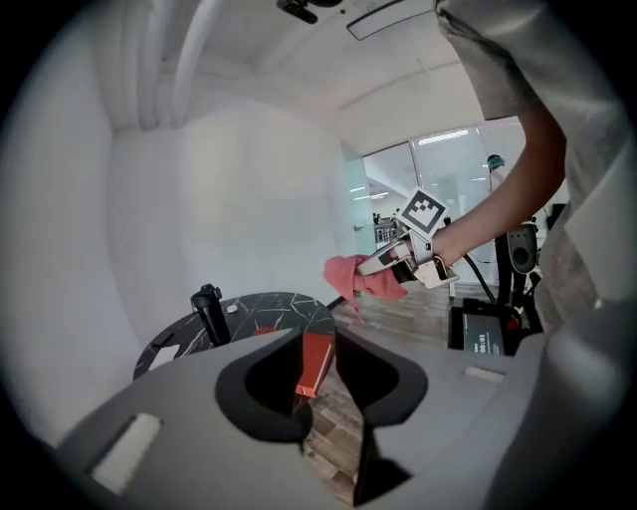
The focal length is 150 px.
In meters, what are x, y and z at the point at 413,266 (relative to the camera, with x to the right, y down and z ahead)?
(0.165, 0.019, 0.236)

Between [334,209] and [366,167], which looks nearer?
[334,209]

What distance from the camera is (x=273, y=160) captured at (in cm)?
124.0

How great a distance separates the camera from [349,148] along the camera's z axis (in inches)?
88.51

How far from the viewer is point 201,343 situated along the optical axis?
437mm

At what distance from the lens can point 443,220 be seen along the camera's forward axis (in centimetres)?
18.0

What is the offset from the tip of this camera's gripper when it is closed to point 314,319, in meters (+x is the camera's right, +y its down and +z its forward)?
(-0.027, 0.197, 0.449)

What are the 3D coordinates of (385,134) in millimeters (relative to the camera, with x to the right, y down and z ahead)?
(1183, -2135, 2111)

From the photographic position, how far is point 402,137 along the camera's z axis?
2118mm

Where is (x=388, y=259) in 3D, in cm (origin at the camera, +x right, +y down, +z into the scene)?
(11.7, 0.7, 23.9)

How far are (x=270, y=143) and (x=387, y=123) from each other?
204.5 centimetres

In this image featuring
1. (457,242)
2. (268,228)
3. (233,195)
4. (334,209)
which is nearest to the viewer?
(457,242)

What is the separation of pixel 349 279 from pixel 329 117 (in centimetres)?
262.8

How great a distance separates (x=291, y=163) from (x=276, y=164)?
7.46 inches

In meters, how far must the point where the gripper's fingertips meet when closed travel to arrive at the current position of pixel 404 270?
0.220

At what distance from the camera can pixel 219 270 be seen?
0.935 metres

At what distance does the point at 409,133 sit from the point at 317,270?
286.4cm

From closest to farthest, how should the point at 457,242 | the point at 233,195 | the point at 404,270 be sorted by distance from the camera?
the point at 457,242
the point at 404,270
the point at 233,195

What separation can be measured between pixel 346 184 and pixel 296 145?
0.951 metres

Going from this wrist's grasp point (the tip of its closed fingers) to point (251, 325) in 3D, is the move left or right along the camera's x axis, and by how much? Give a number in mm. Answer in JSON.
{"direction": "left", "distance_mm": 290}

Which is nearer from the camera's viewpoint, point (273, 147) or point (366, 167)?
point (273, 147)

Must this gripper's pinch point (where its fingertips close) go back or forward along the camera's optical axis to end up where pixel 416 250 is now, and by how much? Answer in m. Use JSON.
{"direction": "forward", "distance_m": 0.091}

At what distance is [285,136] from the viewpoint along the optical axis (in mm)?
1326

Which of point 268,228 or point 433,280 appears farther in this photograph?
point 268,228

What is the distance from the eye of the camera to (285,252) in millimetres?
1330

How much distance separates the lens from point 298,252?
4.702ft

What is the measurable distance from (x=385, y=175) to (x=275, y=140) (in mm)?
2354
